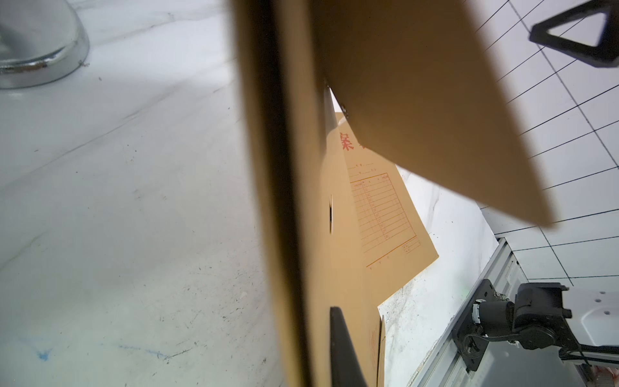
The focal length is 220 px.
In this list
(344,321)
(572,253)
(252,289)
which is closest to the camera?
(344,321)

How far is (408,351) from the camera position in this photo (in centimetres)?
34.0

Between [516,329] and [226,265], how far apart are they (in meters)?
0.47

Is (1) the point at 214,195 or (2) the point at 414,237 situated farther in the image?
(2) the point at 414,237

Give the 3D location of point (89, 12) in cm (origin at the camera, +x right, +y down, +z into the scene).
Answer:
(-29.0, -21.4, 27.2)

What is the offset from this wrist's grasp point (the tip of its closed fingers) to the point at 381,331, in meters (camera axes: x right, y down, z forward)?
(0.091, 0.143, 0.232)

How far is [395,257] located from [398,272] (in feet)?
0.08

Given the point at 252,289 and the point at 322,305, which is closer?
the point at 322,305

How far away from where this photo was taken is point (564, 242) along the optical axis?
539 millimetres

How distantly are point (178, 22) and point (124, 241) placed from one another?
0.32m

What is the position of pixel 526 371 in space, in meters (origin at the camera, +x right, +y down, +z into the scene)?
(0.453, 0.366, 0.475)

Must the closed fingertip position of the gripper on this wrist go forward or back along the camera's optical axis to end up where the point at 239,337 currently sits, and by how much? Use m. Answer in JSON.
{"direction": "forward", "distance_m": 0.140}

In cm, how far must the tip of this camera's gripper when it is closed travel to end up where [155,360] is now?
20.4

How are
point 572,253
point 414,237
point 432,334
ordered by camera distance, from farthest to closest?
point 572,253 → point 414,237 → point 432,334

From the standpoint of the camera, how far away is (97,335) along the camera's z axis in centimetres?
18.6

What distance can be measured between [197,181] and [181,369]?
183 millimetres

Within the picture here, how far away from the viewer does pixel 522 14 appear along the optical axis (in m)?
0.49

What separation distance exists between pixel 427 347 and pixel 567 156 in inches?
20.50

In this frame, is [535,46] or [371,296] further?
[535,46]

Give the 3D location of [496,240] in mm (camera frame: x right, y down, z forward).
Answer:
(498, 122, 614)

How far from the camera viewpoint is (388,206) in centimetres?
43.4

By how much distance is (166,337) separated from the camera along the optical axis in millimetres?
207

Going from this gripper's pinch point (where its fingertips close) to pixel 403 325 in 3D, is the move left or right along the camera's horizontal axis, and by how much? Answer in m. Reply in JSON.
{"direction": "right", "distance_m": 0.135}

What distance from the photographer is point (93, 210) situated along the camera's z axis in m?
0.21

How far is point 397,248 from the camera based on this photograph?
40.4 cm

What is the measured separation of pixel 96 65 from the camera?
10.08 inches

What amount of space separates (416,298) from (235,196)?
1.136 feet
